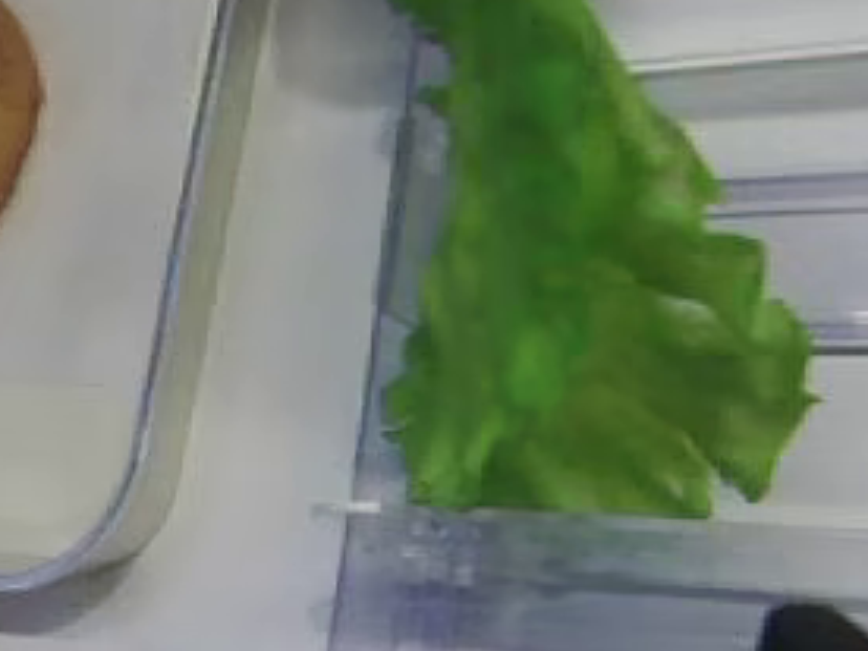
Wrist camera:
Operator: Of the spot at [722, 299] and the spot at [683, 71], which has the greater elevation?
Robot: The spot at [722, 299].
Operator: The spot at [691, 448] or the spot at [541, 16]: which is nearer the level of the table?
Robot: The spot at [691, 448].
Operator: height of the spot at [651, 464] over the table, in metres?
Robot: 0.032 m.
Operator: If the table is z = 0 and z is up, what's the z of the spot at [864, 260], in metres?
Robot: 0.000 m.
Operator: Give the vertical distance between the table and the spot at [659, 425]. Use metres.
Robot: 0.038 m.
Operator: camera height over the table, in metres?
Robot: 0.269 m.
